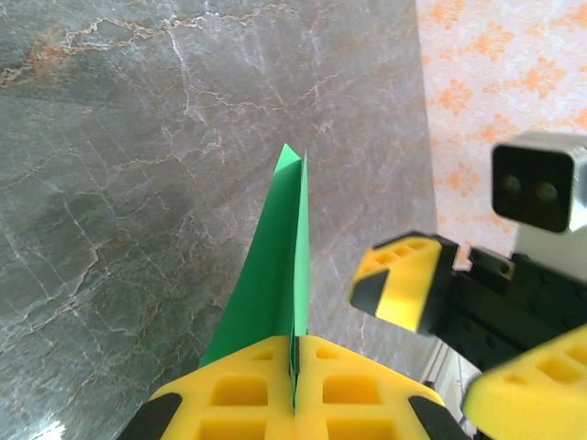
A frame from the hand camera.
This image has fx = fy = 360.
Prompt: What distance separates pixel (x=154, y=227) from the camera? Use inches. Format: JSON
Response: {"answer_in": 6.4}

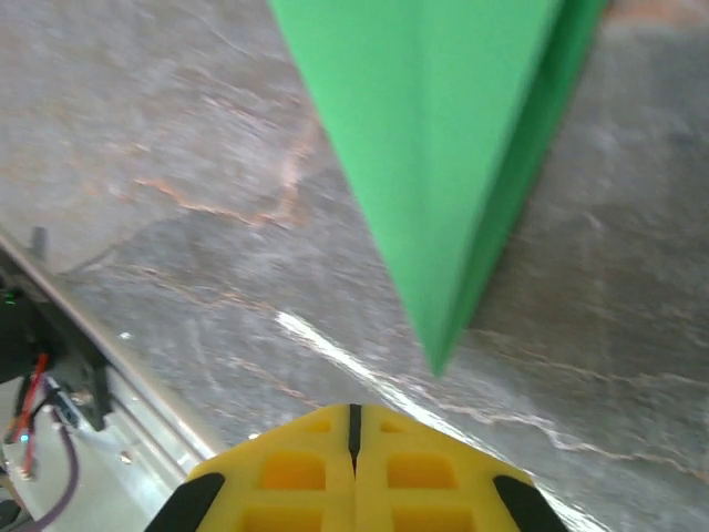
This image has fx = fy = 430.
Prompt: What distance separates pixel (x=636, y=71) from the camera? Use inches. Format: JSON
Response: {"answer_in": 2.8}

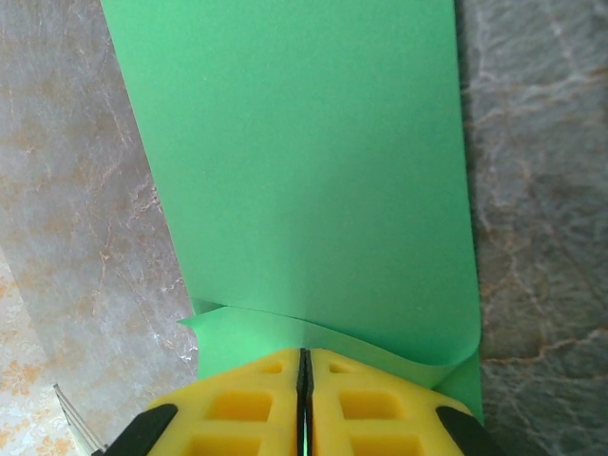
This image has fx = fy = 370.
Prompt: What distance separates pixel (x=185, y=118) from the camera? Use inches. Format: JSON
Response: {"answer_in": 3.8}

